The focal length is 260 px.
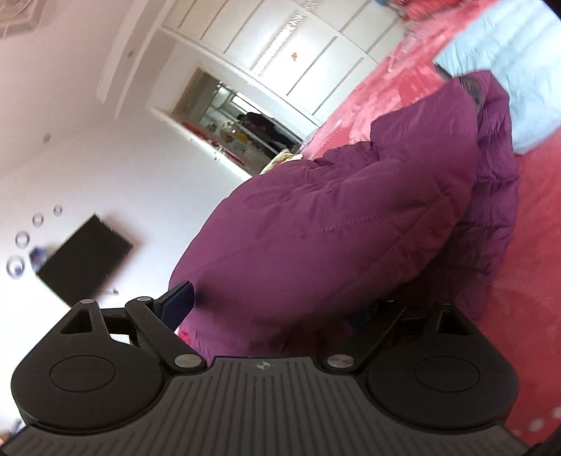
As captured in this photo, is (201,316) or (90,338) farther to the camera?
(201,316)

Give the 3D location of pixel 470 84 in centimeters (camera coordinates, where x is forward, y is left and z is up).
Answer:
(14.4, -15.7, 12.3)

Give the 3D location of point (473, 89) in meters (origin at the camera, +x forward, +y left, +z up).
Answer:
(0.143, -0.157, 0.118)

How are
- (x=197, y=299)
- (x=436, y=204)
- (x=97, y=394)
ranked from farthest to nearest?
(x=197, y=299) > (x=436, y=204) > (x=97, y=394)

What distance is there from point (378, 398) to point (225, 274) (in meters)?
0.10

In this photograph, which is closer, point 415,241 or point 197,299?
point 415,241

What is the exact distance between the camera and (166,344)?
0.212 ft

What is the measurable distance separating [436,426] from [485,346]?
0.04 m

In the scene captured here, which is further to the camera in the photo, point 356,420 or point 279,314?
point 279,314

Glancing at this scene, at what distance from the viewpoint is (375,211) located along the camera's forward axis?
99 millimetres

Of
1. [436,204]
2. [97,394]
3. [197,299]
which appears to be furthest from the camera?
[197,299]

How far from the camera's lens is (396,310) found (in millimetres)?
86

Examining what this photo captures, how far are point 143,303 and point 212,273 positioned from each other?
0.05 meters

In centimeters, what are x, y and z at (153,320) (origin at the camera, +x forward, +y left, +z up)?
(7.7, 4.3, -2.9)

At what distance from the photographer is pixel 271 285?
0.11m

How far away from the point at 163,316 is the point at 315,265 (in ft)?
0.22

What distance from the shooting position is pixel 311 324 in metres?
0.11

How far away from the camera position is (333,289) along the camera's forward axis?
0.10 meters

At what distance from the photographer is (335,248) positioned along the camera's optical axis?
4.06 inches

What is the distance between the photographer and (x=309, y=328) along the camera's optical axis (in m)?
0.11

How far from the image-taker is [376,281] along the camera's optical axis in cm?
9.9

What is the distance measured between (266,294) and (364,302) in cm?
4.3

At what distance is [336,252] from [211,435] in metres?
0.08
